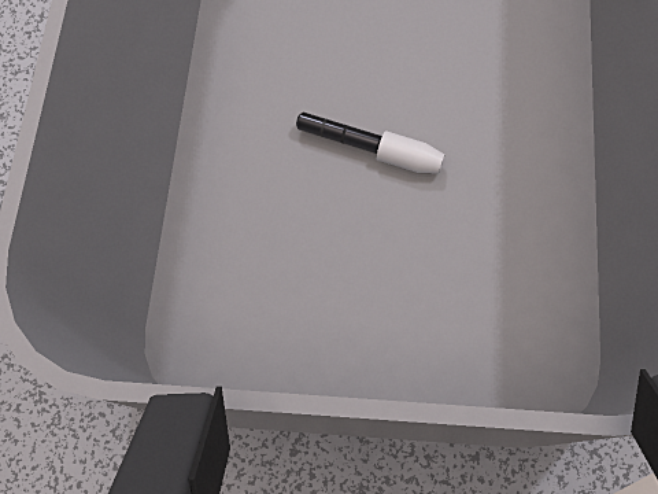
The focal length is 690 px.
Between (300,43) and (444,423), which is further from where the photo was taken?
(300,43)

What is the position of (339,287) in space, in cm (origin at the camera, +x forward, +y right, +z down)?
(22.5, 0.3, 1.3)

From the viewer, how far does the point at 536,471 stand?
20.7 centimetres

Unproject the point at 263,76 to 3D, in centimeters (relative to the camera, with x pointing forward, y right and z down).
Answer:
(25.1, -2.3, -6.1)

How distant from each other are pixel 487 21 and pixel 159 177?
5.12 inches

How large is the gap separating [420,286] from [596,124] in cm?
8.3

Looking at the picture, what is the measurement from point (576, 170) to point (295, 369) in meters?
0.12

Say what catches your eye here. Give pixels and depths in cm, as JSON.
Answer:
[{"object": "bin", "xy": [361, 253], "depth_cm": 22.8}, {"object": "plug", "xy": [370, 142], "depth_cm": 23.1}]

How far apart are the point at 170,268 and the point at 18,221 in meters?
0.09

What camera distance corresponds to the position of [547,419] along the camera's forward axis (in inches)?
4.98

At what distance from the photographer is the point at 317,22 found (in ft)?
0.84

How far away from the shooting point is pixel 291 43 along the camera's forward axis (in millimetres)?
254

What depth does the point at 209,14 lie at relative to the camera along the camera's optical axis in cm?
26.0

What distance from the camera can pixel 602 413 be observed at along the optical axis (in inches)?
7.02

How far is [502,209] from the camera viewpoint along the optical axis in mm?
229

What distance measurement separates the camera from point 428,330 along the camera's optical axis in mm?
219
